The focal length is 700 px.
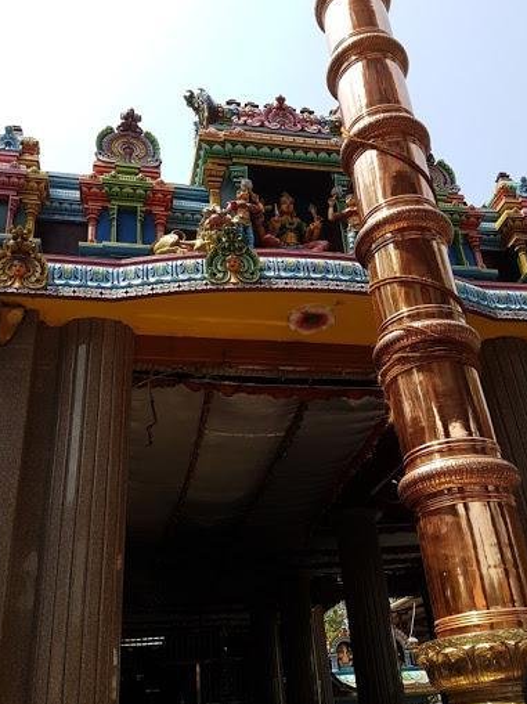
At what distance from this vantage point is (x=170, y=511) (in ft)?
39.1

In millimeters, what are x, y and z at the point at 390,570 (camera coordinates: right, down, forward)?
(2761, 4740, 15297)

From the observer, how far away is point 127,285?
658 cm

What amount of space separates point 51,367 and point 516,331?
4849 mm

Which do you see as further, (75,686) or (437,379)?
(75,686)

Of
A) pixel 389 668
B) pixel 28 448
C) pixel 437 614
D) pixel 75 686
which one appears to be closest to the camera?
pixel 437 614

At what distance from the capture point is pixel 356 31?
357 cm

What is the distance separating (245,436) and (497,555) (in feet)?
23.7

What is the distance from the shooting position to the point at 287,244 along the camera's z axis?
8188 mm

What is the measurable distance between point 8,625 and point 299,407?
440cm

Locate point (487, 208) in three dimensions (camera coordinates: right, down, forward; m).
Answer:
(3.03, -1.95, 9.51)

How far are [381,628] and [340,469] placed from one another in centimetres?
267

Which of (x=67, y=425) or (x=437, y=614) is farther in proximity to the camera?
(x=67, y=425)

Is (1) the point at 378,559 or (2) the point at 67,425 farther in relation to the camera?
(1) the point at 378,559

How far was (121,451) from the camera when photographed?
20.0 ft

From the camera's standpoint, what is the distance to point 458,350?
2648mm

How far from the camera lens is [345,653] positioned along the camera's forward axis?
2772cm

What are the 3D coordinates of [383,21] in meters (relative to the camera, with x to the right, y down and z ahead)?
(0.63, -1.73, 3.68)

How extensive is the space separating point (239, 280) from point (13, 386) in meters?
2.23

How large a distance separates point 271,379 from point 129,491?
423 cm

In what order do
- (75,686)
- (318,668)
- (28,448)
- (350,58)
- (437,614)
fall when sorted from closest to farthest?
1. (437,614)
2. (350,58)
3. (75,686)
4. (28,448)
5. (318,668)

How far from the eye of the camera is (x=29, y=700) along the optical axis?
4978 millimetres

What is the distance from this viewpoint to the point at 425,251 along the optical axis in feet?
9.50
